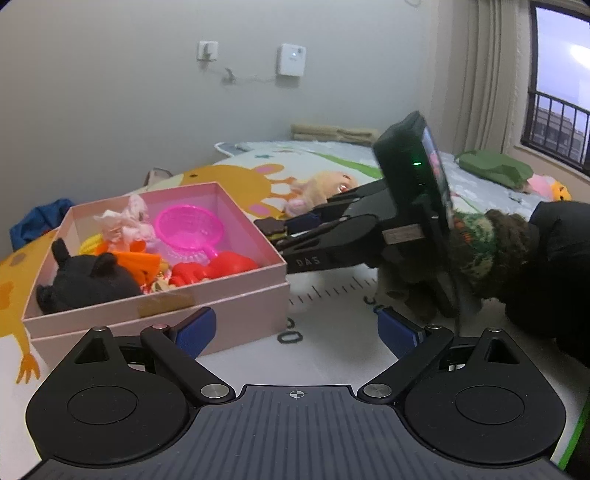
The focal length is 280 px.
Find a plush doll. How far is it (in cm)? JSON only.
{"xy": [314, 192], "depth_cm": 36.8}
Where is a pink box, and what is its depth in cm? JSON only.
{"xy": [249, 302], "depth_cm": 18.6}
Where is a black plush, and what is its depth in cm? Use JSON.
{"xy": [87, 280], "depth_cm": 14.9}
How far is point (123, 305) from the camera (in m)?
0.14
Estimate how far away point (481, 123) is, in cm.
173.7
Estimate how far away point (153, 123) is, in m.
0.93
